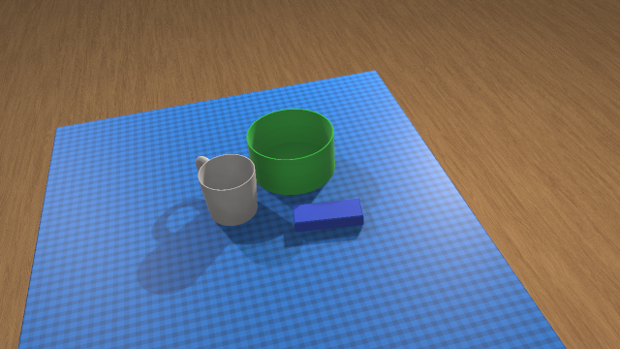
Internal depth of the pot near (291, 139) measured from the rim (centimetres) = 5.9
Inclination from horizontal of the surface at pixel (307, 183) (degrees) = 90
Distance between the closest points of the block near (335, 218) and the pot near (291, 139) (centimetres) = 3.8
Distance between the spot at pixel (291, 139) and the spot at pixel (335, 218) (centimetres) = 19.5
